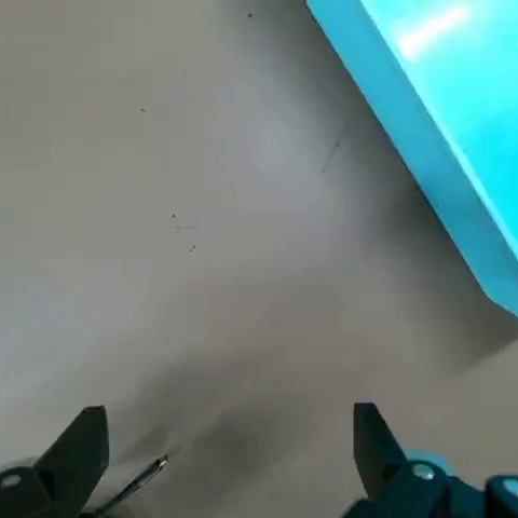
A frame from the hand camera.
What is the up/down distance the TCP must travel in the tool frame to align with the blue box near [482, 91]? Roughly is fine.
0.16 metres up
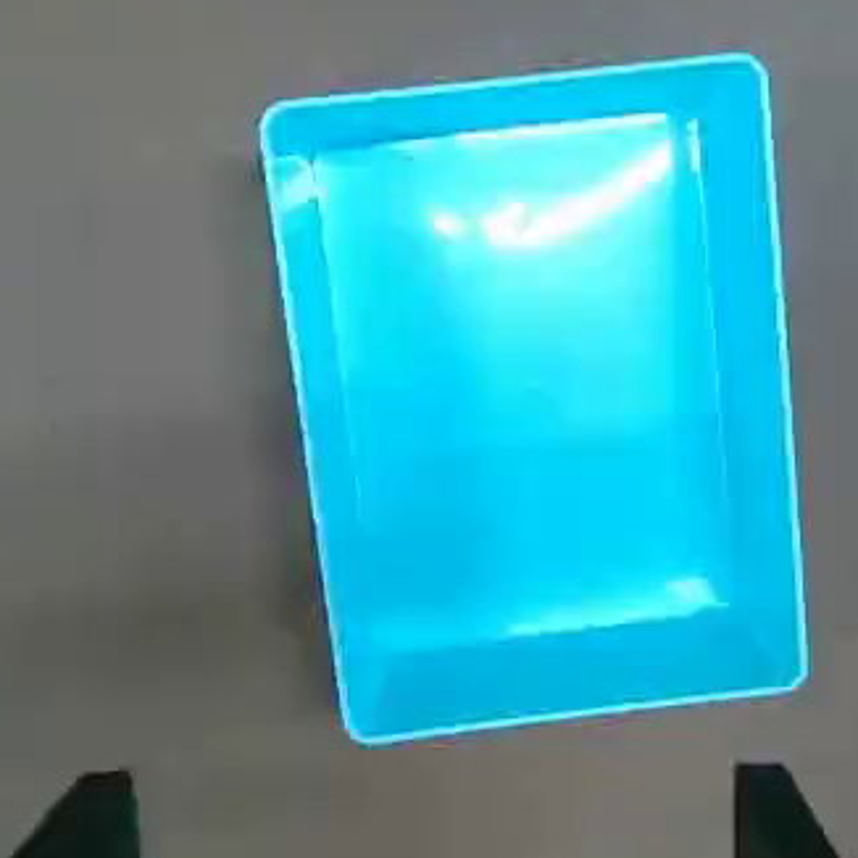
What is the up/down distance the TCP must travel in the tool frame to align with the blue box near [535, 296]? Roughly is fine.
0.07 metres up
